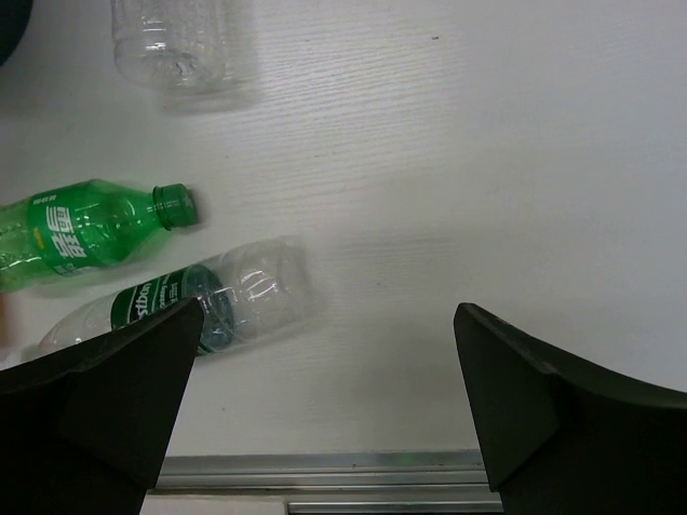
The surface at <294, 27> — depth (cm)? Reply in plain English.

It's about 29.3 cm away.

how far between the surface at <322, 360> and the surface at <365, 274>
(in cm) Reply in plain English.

Roughly 7.5 cm in a straight line.

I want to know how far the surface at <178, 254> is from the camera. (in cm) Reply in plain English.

Around 32.5 cm.

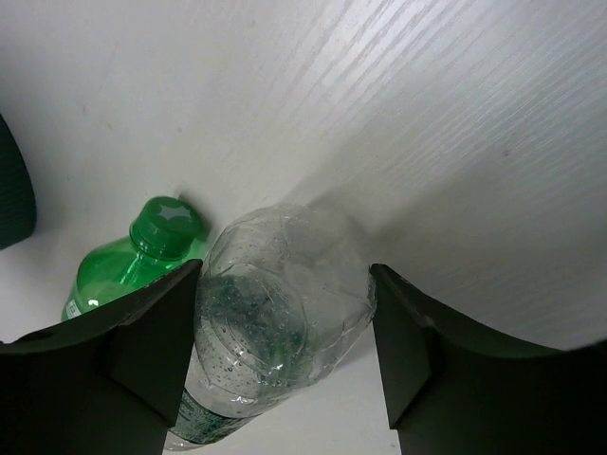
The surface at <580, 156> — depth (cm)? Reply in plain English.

It's about 10.5 cm away.

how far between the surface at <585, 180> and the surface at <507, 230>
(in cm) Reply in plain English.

Roughly 2.6 cm in a straight line.

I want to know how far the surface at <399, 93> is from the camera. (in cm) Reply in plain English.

Around 12.3 cm.

